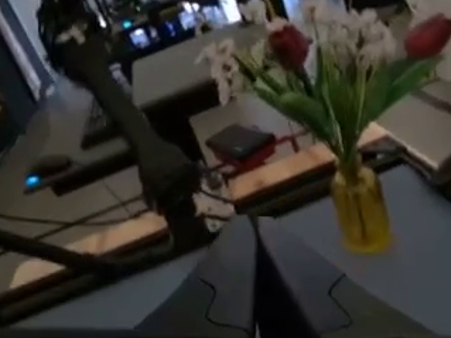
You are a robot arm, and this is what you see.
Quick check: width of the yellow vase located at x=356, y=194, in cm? About 6.1 cm
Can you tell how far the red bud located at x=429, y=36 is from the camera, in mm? About 411 mm
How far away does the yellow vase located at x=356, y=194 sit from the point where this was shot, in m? About 0.566 m
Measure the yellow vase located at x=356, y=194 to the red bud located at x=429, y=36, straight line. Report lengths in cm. About 22.0 cm
